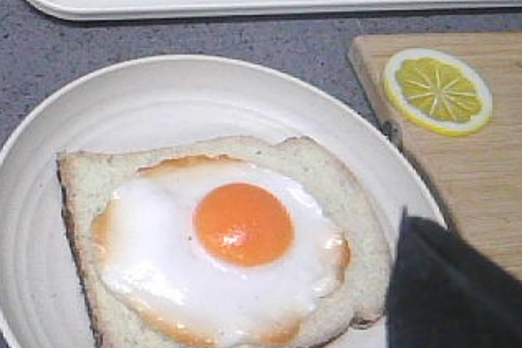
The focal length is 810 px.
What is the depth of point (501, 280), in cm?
9.1
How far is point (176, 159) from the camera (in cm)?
35.7
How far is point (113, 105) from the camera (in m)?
0.39
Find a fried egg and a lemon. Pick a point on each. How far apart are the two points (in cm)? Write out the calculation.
Fried egg: at (214, 246), depth ≈ 32.8 cm
Lemon: at (438, 91), depth ≈ 43.0 cm
Offset across the image ≈ 13.7 cm
Depth offset = 43.0 - 32.8 = 10.2 cm
Distance = √(offset across the image² + depth offset²) = √(13.7² + 10.2²) = 17.1 cm
